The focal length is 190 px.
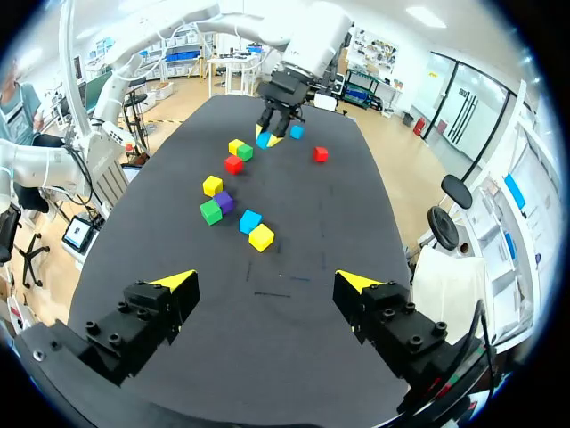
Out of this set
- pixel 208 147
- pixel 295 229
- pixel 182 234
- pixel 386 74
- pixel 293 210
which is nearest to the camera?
pixel 182 234

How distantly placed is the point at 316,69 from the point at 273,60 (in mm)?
3984

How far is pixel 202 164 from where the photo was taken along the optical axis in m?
0.441

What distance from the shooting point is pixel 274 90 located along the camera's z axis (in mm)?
335

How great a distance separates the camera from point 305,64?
0.288m

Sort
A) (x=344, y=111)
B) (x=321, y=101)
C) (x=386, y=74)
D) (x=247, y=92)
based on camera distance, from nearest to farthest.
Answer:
1. (x=321, y=101)
2. (x=344, y=111)
3. (x=247, y=92)
4. (x=386, y=74)

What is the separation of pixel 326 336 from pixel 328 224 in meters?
0.223

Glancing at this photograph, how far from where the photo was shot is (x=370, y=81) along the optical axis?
3062 millimetres

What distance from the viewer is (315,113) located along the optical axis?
2.399 feet

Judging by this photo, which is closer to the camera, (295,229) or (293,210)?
(295,229)

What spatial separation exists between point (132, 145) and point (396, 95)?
5018mm

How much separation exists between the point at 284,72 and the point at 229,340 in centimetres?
50.1

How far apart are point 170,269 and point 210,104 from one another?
67.4 centimetres

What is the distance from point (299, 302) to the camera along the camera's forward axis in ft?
0.901

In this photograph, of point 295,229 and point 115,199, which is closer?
point 295,229

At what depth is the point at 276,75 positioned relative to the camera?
33.0 cm

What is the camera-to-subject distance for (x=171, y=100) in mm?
2488

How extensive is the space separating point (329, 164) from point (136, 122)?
165.4 cm

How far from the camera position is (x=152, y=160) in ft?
1.413

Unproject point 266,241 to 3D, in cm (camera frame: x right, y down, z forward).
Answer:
(-0.9, 5.5, 30.4)

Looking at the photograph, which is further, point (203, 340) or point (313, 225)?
point (313, 225)

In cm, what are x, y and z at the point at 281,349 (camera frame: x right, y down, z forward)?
(1.4, 21.4, 22.3)

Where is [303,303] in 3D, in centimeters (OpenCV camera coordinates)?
(5.0, 15.6, 27.4)
